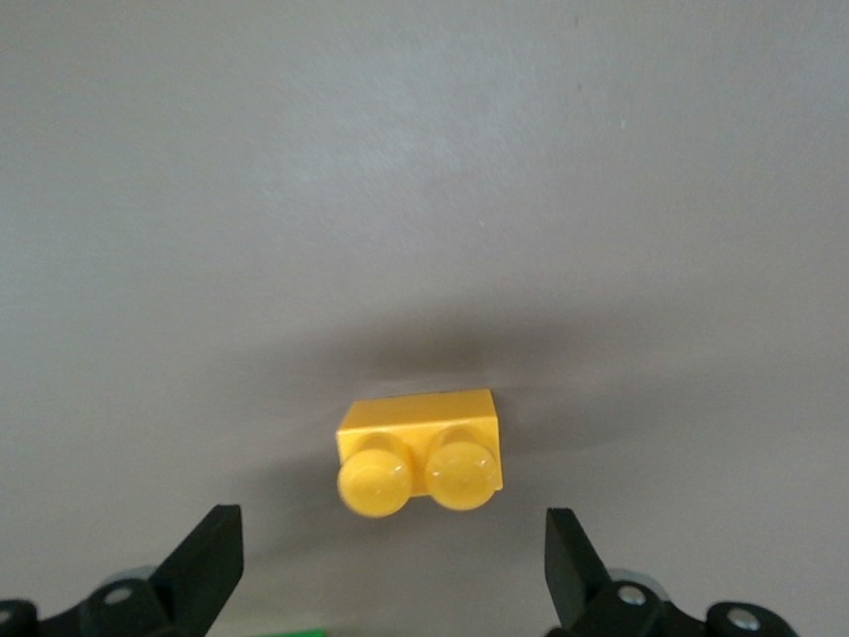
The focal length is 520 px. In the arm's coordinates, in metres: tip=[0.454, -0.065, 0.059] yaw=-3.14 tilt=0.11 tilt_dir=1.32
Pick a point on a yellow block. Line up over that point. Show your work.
Yellow block: at (419, 445)
Going straight down, the gripper lands at: (401, 484)
Error right in the image ≈ 0.007 m
Error up in the image ≈ 0.010 m
Image right, in the arm's axes = (cos(yaw), sin(yaw)) = (cos(-3.14), sin(-3.14)) = (-1.000, -0.002)
Image up, in the arm's axes = (-sin(yaw), cos(yaw)) = (0.002, -1.000)
Move = error right × image right + error up × image up = 0.007 × (-1.000, -0.002) + 0.010 × (0.002, -1.000) = (-0.007, -0.010) m
Goal = tip + move = (0.454, -0.065) + (-0.007, -0.010) = (0.447, -0.075) m
Length of the move = √((-0.007)² + (-0.010)²) = 0.012 m
Lined up already (within 0.02 m)? 0.012 < 0.02, so yes
